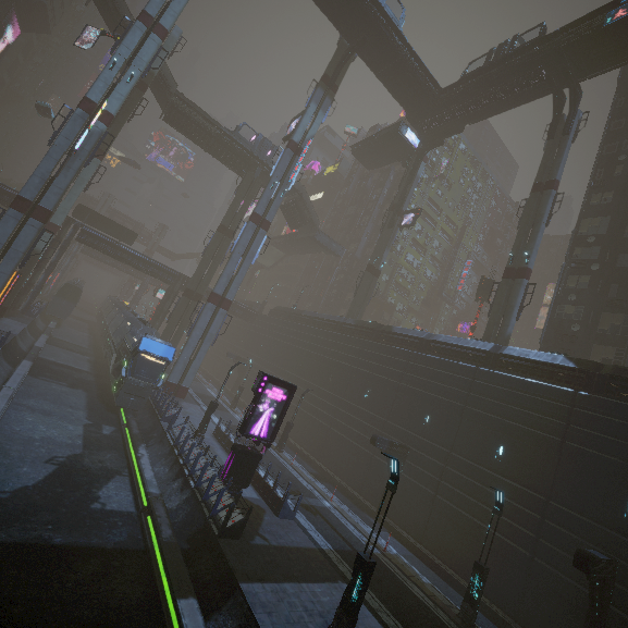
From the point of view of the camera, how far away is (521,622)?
17157 millimetres

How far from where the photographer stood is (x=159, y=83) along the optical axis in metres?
40.6

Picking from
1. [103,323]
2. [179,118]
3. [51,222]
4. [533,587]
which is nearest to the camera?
[533,587]

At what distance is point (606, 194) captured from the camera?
3158 centimetres

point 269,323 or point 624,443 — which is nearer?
point 624,443

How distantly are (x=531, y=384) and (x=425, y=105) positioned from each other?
35406 millimetres

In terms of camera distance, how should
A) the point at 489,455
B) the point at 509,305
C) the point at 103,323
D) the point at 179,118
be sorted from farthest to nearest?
1. the point at 103,323
2. the point at 179,118
3. the point at 509,305
4. the point at 489,455

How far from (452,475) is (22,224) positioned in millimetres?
34742

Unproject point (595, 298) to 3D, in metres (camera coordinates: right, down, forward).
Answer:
(24.53, -1.35, 29.26)

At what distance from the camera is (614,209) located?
99.8ft

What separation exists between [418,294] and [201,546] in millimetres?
58286

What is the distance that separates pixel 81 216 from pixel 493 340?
51.7 m

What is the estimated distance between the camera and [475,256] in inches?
2888

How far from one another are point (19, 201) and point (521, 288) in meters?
39.0

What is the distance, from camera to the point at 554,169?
30527 mm

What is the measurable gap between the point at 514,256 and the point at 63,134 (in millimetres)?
37606

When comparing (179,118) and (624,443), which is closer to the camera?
(624,443)

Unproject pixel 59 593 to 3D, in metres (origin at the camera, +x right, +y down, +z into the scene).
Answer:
(-6.98, 7.67, 10.16)

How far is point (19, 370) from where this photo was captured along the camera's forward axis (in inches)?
933

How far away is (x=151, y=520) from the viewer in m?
14.0

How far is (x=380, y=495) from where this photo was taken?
2598 cm

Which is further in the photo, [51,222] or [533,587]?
[51,222]

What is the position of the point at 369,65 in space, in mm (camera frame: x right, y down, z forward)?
(6442, -28649, 38881)
